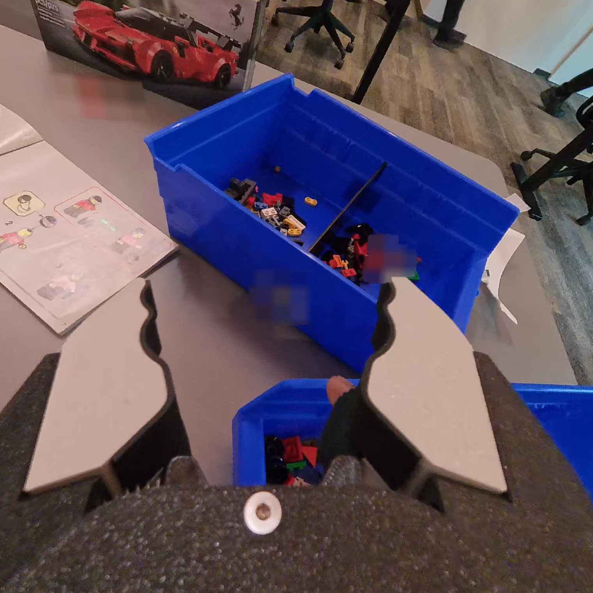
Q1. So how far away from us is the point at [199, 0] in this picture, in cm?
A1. roughly 32.4 cm

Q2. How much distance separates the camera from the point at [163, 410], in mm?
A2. roughly 68 mm

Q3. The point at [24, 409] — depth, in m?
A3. roughly 0.065 m

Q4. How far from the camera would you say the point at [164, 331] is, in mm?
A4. roughly 256 mm

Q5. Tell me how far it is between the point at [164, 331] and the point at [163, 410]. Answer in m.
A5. roughly 0.205 m

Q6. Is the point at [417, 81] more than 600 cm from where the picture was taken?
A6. no

